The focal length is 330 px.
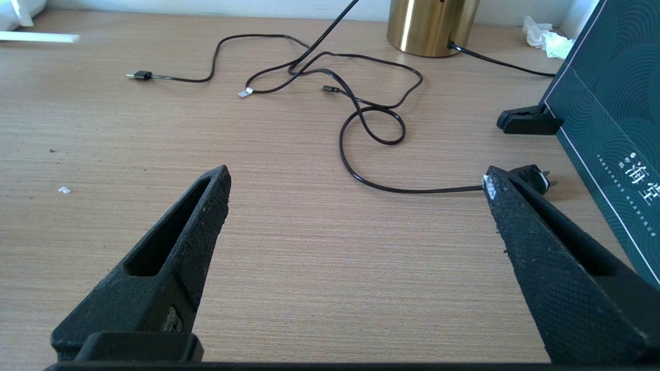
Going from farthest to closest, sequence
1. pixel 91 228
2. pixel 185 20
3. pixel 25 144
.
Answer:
pixel 185 20, pixel 25 144, pixel 91 228

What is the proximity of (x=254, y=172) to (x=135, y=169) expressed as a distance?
4.56 inches

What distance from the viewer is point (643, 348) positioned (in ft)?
0.200

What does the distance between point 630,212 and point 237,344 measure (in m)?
0.324

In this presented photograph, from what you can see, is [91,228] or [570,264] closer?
[570,264]

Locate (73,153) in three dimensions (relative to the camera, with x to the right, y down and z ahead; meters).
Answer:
(-0.263, -0.032, 0.332)

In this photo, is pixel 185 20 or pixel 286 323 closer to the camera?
pixel 286 323

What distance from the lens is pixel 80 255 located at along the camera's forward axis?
257 millimetres

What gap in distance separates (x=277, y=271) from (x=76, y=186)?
0.698 feet

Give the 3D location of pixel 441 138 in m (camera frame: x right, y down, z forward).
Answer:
(0.118, -0.051, 0.358)

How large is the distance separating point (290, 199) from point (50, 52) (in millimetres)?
437

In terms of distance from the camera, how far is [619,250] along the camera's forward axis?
10.79 inches

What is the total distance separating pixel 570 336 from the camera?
0.075 m

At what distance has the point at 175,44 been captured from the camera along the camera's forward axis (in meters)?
0.477

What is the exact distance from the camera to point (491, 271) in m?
0.257

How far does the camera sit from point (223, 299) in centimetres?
23.7

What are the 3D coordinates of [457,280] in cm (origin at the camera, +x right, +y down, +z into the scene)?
(9.5, 7.3, 25.1)

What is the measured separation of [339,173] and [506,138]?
193 mm

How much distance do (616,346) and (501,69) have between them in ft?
1.527

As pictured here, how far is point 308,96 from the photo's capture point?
15.81 inches

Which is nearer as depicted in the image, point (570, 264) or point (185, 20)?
point (570, 264)

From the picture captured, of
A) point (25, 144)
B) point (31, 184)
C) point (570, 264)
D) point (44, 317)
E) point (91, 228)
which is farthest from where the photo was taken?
point (25, 144)

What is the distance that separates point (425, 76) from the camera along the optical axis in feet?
1.429
